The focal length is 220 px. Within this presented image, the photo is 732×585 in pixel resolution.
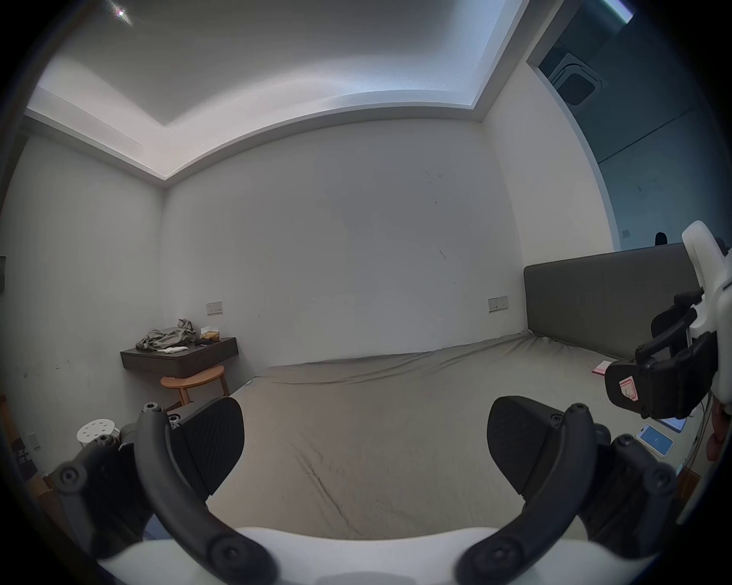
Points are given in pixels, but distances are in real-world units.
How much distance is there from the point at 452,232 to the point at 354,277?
2.506 ft

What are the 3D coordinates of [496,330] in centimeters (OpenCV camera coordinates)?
(96.4, 27.3, 141.1)

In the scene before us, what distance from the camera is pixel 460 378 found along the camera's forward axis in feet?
3.065

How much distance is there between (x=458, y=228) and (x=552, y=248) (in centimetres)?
68.7

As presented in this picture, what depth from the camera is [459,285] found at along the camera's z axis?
1423 millimetres

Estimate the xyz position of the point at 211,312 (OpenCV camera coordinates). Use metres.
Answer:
(-1.273, 0.155, 1.492)

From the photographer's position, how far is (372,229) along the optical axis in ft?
4.728

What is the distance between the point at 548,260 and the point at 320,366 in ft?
5.616

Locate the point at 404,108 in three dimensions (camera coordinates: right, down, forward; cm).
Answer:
(30.5, -146.7, 129.2)

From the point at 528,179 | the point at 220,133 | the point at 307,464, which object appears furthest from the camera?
the point at 220,133

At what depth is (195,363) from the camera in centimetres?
100.7

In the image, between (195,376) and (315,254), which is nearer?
(195,376)

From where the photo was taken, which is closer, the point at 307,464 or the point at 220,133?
the point at 307,464

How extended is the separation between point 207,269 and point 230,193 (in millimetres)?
666

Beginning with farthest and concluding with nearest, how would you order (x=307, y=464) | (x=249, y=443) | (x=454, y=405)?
(x=454, y=405), (x=249, y=443), (x=307, y=464)

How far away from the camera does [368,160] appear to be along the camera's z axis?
1432 mm

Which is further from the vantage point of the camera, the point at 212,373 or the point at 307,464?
the point at 212,373

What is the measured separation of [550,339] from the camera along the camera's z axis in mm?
1085

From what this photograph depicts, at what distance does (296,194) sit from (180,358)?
1354 millimetres

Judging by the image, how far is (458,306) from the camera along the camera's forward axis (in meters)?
1.424

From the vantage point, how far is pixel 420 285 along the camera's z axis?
4.705ft

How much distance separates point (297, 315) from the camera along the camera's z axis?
4.825 feet

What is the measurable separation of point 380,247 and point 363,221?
0.706 feet
